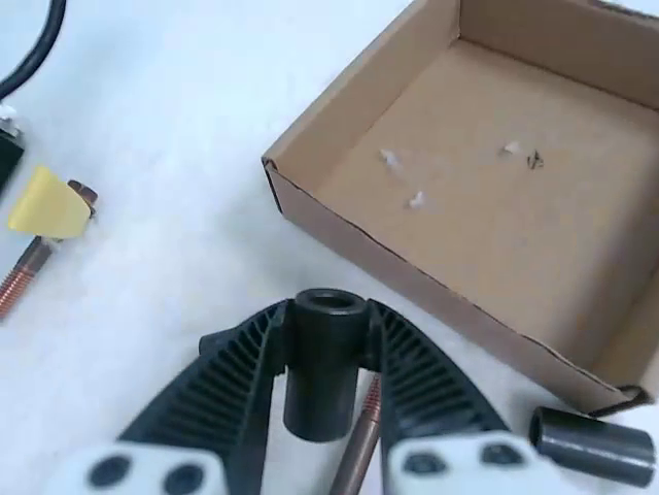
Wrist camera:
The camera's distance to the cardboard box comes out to 6 inches.
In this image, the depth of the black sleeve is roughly 5 inches.
